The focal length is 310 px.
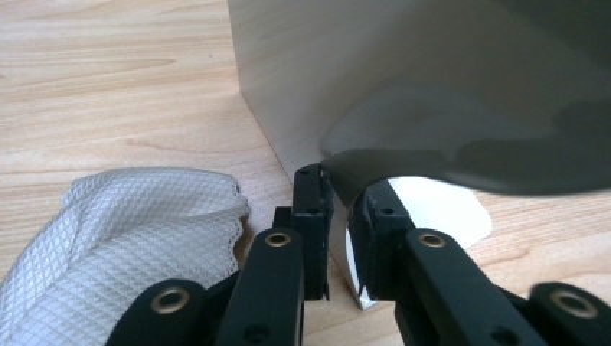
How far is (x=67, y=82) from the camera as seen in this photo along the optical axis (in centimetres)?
17.6

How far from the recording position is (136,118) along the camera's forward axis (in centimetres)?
16.9

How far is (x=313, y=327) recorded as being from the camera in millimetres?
131

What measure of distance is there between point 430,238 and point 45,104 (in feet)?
0.664

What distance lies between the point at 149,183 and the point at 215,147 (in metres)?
0.037

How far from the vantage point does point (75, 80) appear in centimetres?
17.8

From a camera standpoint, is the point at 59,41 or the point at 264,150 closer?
the point at 264,150

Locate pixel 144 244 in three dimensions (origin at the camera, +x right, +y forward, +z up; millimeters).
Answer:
(-59, 113, -26)

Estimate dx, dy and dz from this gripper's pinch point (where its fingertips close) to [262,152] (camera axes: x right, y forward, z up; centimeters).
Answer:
(-3.2, 5.4, 1.9)

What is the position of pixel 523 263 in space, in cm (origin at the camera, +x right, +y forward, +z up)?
(10.7, 15.3, -4.4)

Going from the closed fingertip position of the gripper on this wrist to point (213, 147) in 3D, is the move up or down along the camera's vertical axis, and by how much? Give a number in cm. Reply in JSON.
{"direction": "up", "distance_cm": 2.1}

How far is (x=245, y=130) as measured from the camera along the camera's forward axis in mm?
173

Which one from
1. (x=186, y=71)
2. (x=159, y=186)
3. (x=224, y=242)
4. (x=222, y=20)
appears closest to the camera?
(x=224, y=242)

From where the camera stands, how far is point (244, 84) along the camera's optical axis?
17.1 cm

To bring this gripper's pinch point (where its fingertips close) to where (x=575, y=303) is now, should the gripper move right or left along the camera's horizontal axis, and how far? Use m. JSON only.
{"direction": "right", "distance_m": 0.038}

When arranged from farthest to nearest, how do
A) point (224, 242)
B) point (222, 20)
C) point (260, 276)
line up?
point (222, 20) > point (224, 242) > point (260, 276)

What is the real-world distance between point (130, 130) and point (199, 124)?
3.6 centimetres

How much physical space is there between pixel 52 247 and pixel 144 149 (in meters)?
0.058

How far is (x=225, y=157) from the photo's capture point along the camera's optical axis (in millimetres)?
164

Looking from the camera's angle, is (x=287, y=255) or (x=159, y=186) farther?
(x=159, y=186)

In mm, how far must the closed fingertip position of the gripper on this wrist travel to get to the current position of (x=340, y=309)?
56

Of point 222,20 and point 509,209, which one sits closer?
point 509,209

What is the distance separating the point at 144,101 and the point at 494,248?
20.2 cm

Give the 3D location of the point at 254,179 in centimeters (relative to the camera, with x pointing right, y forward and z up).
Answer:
(-2.6, 16.0, -0.3)

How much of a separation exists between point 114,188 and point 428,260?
0.447 feet

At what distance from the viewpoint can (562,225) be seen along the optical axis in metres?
0.164

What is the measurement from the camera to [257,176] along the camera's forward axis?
161mm
